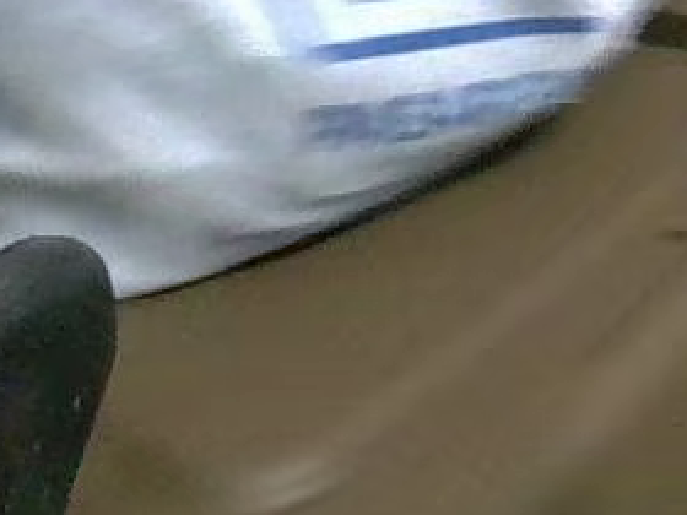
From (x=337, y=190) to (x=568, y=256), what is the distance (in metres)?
0.069

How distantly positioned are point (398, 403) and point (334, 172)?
0.083m

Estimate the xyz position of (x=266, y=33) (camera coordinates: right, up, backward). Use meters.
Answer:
(-0.021, 0.060, -0.267)

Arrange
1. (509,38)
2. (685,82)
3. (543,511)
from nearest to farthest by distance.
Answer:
(543,511)
(509,38)
(685,82)

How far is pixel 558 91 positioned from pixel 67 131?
0.167m

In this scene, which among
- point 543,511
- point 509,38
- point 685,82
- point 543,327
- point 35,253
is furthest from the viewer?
point 685,82

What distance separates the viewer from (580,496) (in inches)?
8.25

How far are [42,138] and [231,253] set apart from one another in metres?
0.062

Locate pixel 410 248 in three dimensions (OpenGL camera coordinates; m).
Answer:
(0.020, 0.002, -0.297)

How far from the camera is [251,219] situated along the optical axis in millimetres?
283

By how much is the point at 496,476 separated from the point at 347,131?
4.71 inches

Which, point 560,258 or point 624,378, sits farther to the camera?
point 560,258

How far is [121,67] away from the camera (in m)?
0.255

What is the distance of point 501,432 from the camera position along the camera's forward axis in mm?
211

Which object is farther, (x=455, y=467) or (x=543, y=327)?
(x=543, y=327)

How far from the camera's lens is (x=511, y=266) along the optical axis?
0.920ft

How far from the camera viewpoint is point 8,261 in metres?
0.086

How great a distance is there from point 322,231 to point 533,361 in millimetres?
98

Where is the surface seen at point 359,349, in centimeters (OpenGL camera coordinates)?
(0.4, -2.3, -25.6)

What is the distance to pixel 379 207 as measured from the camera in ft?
1.047

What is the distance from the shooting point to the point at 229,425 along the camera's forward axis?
0.238 metres

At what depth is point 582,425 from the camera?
0.213 metres

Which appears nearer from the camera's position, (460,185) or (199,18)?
(199,18)
